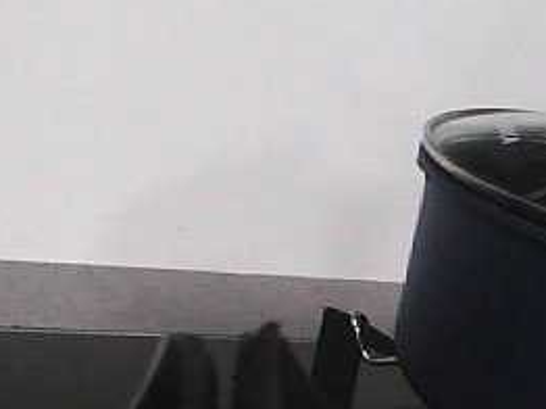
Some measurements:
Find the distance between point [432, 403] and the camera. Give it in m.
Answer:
It's about 0.363 meters away.
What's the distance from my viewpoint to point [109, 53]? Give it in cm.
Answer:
Approximately 56.0 centimeters.
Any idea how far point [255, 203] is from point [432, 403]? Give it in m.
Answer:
Close to 0.274 meters.
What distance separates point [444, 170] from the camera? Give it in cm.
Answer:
About 35.0 centimeters.
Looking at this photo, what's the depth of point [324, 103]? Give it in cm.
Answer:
Close to 61.2 centimeters.
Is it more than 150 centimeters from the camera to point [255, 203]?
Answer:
no
